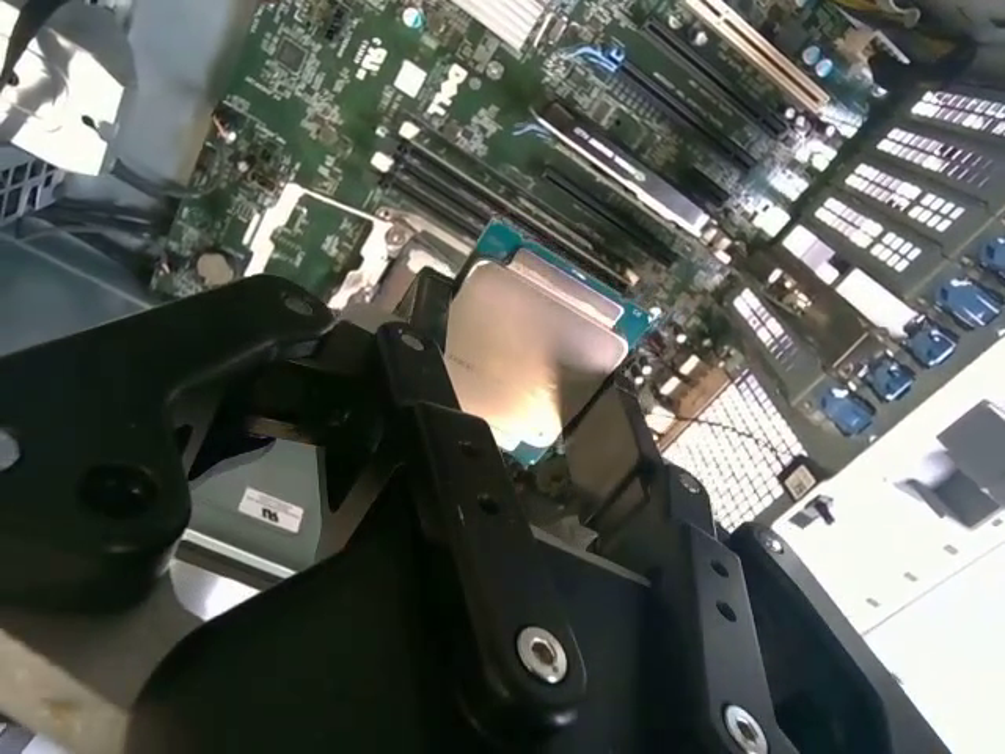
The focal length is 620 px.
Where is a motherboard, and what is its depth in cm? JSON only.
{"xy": [647, 134], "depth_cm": 31.8}
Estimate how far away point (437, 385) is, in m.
0.104
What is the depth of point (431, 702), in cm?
6.2
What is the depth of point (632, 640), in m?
0.079
